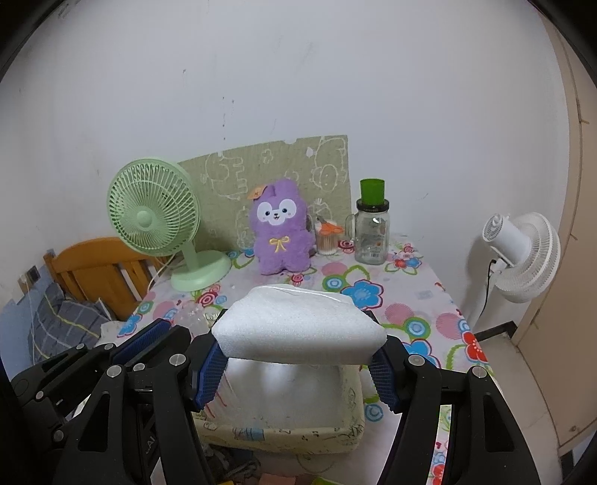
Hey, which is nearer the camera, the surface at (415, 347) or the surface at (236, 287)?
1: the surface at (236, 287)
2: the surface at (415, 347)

2

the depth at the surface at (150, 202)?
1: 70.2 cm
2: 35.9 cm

2

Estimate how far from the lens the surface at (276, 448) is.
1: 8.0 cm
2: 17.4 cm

2

